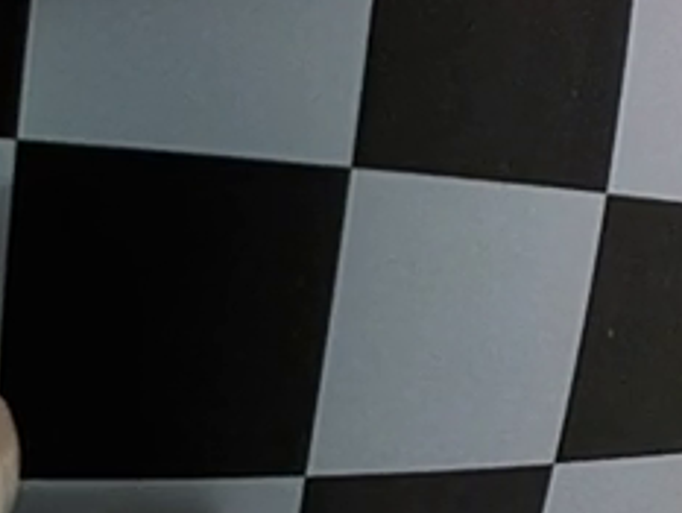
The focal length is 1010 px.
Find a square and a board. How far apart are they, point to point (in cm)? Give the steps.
Square: at (461, 282), depth ≈ 10.1 cm
Board: at (475, 174), depth ≈ 9.9 cm
Gap across the image ≈ 1.1 cm
Depth gap = 10.1 - 9.9 = 0.2 cm
Straight-line distance = sqrt(gap across the image^2 + depth gap^2) = sqrt(1.1^2 + 0.2^2) = 1.1 cm
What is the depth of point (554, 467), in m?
0.11
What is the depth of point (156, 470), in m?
0.10
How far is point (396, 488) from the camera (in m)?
0.10
